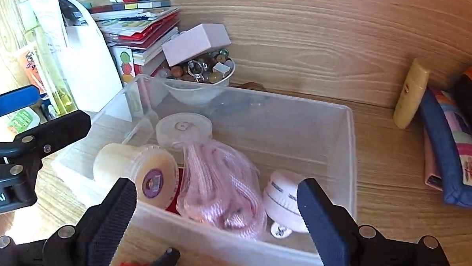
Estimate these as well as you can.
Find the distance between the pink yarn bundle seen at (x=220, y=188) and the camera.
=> 192 mm
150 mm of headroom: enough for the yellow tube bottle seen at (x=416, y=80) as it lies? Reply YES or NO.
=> YES
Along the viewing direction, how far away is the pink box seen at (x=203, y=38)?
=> 296 mm
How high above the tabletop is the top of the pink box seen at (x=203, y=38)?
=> 118 mm
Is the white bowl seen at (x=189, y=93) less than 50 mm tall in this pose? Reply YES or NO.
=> NO
